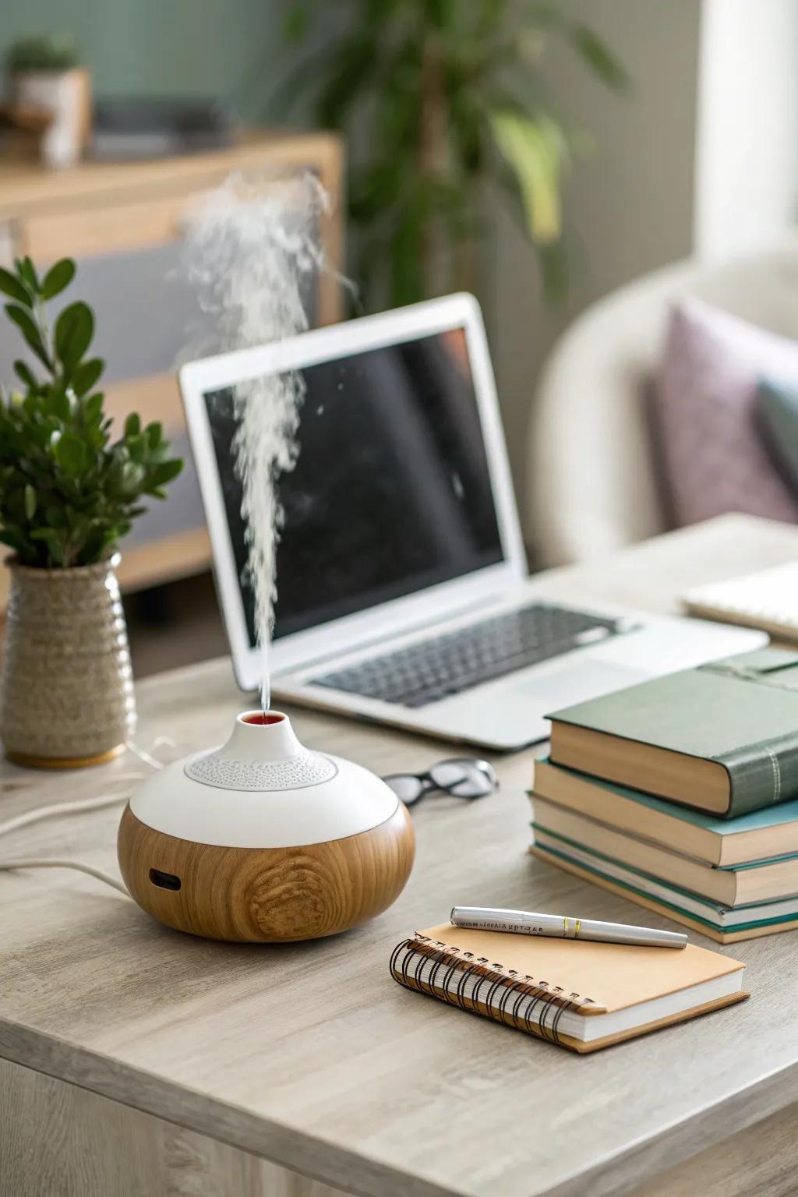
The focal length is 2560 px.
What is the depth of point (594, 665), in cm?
189.6
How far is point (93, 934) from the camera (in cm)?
147.2
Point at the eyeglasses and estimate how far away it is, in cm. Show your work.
Position in the image: (446, 781)
Endpoints: (386, 784), (496, 775)
Size in pixels = √((496 − 386)² + (784 − 775)²) = 110 px
Actual size ≈ 7.1 cm
Distance = focal length × actual size / size in pixels = 2560 × 7.1 / 110 = 165.2 cm
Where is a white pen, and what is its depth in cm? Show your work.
Position in the image: (563, 928)
Endpoints: (450, 916), (684, 942)
Size in pixels = √((684 − 450)² + (942 − 916)²) = 235 px
Actual size ≈ 13.1 cm
Distance = focal length × actual size / size in pixels = 2560 × 13.1 / 235 = 142.7 cm
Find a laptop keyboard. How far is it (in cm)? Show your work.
Position in the image: (471, 654)
Endpoints: (313, 683), (627, 621)
Size in pixels = √((627 − 313)² + (683 − 621)²) = 320 px
Actual size ≈ 24.0 cm
Distance = focal length × actual size / size in pixels = 2560 × 24.0 / 320 = 192.0 cm
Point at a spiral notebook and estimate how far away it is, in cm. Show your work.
Position in the image: (567, 983)
Endpoints: (390, 969), (744, 997)
Size in pixels = √((744 − 390)² + (997 − 969)²) = 355 px
Actual size ≈ 19.1 cm
Distance = focal length × actual size / size in pixels = 2560 × 19.1 / 355 = 137.7 cm
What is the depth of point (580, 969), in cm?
138.2
